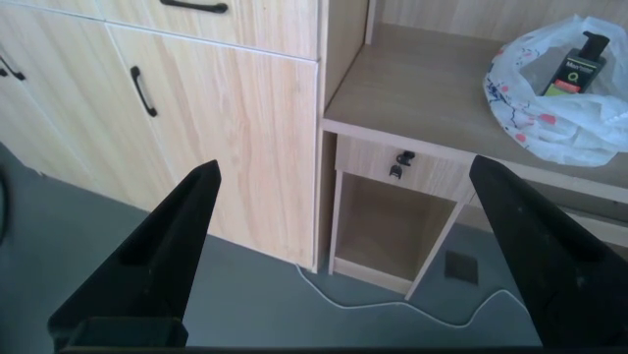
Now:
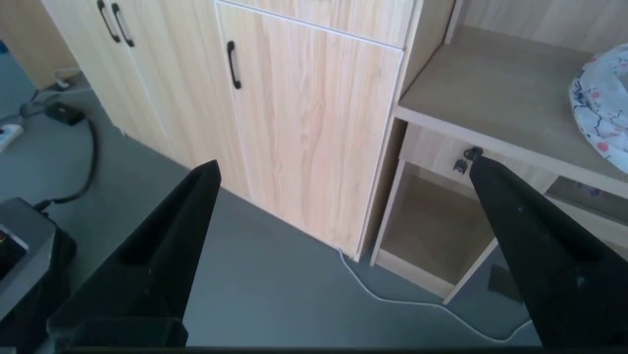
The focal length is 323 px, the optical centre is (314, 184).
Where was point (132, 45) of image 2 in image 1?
[23, 78]
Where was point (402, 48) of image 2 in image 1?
[316, 60]
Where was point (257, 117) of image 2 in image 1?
[182, 143]
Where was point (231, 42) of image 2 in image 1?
[134, 68]
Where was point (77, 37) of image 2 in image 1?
out of view
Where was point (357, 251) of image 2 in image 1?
[313, 263]
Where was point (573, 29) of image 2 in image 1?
[482, 21]
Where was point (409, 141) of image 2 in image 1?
[342, 152]
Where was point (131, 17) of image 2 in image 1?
[14, 47]
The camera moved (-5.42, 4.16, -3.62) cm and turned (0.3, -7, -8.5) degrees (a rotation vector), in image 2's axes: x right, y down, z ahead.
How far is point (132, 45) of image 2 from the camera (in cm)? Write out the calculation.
Same point in image 1: (23, 78)
Lens distortion: small
Without the rotation = (23, 78) rotated by (-0.3, 7, 8.5) degrees = (104, 54)
Shift in x = 104 − 132 = -28 px
Pixels from centre = 104 − 314 = -210 px
Depth = (focal length × move right − pixels from centre × move ahead) / shift = (323 × (-5.42) − (-210) × (-3.62)) / (-28) = (-1750.66 − 760.2) / (-28) = -2510.86 / (-28) = 89.7 cm
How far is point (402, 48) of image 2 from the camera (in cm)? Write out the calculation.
Same point in image 1: (316, 60)
Lens distortion: small
Without the rotation = (316, 60) rotated by (-0.3, 7, 8.5) degrees = (374, 65)
Shift in x = 374 − 402 = -28 px
Pixels from centre = 374 − 314 = 60 px
Depth = (focal length × move right − pixels from centre × move ahead) / shift = (323 × (-5.42) − 60 × (-3.62)) / (-28) = (-1750.66 − (-217.2)) / (-28) = -1533.46 / (-28) = 54.8 cm
